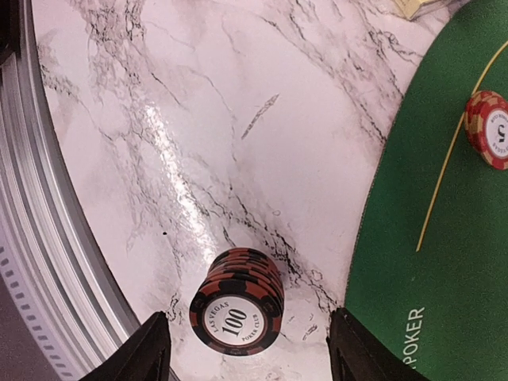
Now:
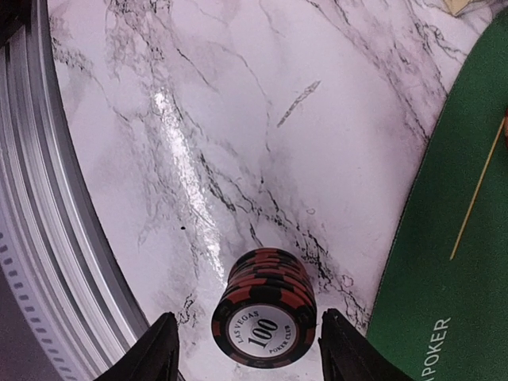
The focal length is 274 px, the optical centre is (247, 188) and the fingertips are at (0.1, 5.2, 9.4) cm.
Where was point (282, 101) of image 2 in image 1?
[245, 115]
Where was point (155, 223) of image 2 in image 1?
[141, 230]
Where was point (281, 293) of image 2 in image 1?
[246, 285]
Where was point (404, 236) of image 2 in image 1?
[367, 232]
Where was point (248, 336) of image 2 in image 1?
[221, 325]
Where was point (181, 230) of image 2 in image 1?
[163, 235]
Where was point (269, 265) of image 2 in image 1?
[238, 262]
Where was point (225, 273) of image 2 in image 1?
[204, 272]
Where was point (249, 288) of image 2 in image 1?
[219, 282]
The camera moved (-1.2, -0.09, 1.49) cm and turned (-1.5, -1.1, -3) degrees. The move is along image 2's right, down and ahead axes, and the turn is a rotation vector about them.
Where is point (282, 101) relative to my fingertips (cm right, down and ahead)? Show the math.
In image 1: (245, 115)
Lens distortion: small
Corrected for the turn = (245, 115) rotated by (1.5, 1.1, 3) degrees = (254, 107)
Shift in x = 254 − 282 = -28 px
Pixels from centre = 254 − 247 = 7 px
Depth = (focal length × move right − pixels from centre × move ahead) / shift = (274 × (-1.2) − 7 × 1.49) / (-28) = (-328.8 − 10.43) / (-28) = -339.23 / (-28) = 12.1 cm
Right of the camera ≈ 1.6 cm
Down from the camera ≈ -4.0 cm
Offset = (right, down, depth) − fingertips = (1.6, -4.0, 12.1) − (0.1, 5.2, 9.4) = (1.5, -9.2, 2.7) cm
Would closing now pinch that exact spot? no
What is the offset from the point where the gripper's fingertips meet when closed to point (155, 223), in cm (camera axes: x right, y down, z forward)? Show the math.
In image 1: (141, 230)
Lens distortion: small
Corrected for the turn = (141, 230) rotated by (1.5, 1.1, 3) degrees = (146, 217)
Shift in x = 146 − 155 = -9 px, too small to triangulate
Depth by eye ≈ 13.3 cm
Right of the camera ≈ -4.6 cm
Down from the camera ≈ 1.8 cm
Offset = (right, down, depth) − fingertips = (-4.6, 1.8, 13.3) − (0.1, 5.2, 9.4) = (-4.7, -3.4, 3.9) cm
Would closing now pinch that exact spot? no
